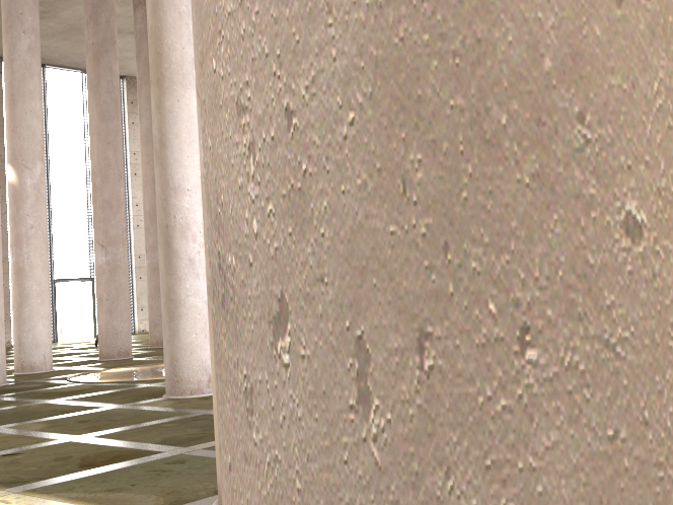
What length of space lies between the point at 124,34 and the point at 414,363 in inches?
1246

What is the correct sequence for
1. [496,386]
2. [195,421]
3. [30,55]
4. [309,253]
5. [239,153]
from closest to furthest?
[496,386]
[309,253]
[239,153]
[195,421]
[30,55]

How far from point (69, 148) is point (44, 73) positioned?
2.98m

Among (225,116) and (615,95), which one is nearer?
(615,95)

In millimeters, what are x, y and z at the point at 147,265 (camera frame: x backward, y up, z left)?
(-25875, -353, 5414)

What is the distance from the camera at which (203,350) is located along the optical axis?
513 inches

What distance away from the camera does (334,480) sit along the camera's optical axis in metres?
1.08

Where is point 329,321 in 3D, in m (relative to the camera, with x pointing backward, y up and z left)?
(-1.08, -0.08, 0.01)

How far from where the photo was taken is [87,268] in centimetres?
3501

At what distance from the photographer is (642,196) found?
3.45 ft

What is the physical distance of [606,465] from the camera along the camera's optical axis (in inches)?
40.1

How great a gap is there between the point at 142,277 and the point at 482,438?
36385 millimetres

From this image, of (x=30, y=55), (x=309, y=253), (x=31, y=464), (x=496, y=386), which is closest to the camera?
(x=496, y=386)

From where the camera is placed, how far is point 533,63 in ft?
3.37

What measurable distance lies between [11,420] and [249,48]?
11656 millimetres

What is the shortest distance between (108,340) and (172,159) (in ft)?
32.9

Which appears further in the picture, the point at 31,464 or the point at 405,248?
the point at 31,464

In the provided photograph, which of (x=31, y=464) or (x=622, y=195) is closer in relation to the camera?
(x=622, y=195)

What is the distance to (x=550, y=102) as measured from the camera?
1.03 metres

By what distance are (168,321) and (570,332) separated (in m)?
12.4

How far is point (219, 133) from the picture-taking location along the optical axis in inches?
48.6

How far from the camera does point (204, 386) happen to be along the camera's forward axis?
512 inches

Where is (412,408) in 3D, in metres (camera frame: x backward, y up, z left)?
(-1.03, -0.18, -0.09)
